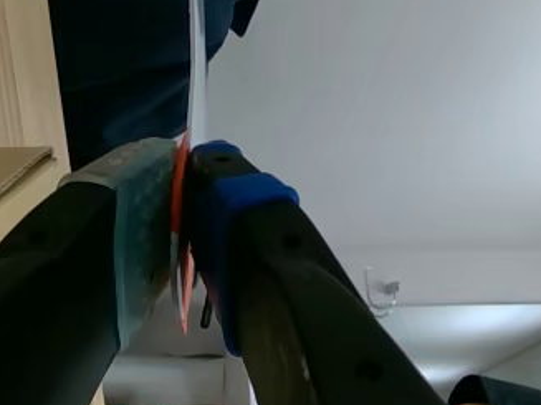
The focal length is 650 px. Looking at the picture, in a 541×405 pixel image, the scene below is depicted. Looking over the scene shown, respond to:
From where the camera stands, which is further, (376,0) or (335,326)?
(376,0)

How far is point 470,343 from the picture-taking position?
2821mm

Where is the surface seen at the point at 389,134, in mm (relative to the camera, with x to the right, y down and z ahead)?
(320, -185, 1753)

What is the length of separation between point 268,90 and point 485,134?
614 mm

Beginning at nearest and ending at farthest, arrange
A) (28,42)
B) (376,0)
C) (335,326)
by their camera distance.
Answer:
1. (335,326)
2. (28,42)
3. (376,0)

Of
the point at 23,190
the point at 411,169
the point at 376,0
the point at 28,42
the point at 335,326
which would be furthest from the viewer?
the point at 411,169

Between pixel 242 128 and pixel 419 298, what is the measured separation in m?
1.180

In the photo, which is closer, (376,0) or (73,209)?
(73,209)

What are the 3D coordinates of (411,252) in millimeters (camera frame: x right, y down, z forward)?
(548, 190, 2585)

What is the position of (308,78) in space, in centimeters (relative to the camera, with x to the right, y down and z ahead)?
(8.9, -29.4, 151.5)

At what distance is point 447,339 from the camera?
2796 millimetres

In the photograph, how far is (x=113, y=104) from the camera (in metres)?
0.584

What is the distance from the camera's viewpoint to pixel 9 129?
406 millimetres

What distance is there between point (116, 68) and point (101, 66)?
13 mm

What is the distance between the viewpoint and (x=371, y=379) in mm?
68

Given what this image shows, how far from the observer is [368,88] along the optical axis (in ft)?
5.086

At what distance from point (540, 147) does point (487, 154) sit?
0.139 meters

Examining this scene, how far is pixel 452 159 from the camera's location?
186.6cm

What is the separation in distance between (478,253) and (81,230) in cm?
260.1

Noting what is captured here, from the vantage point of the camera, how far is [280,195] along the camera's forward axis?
0.343 feet

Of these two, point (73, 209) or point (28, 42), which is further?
point (28, 42)

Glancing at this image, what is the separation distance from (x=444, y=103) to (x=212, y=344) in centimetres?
138.8

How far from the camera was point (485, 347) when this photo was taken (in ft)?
9.359
